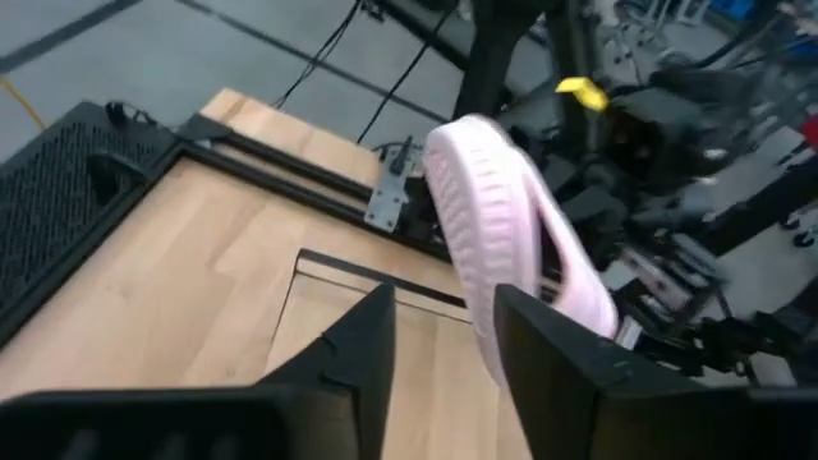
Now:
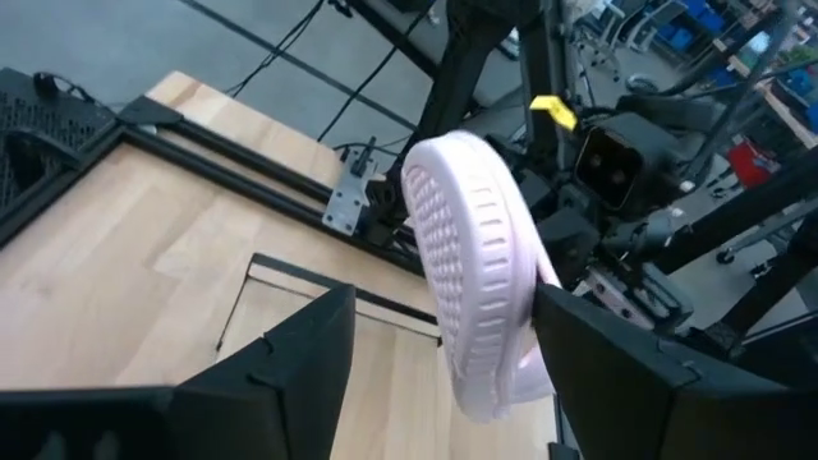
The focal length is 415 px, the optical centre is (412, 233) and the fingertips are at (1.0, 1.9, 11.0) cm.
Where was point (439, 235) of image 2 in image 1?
[458, 220]
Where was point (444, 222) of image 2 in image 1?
[460, 207]
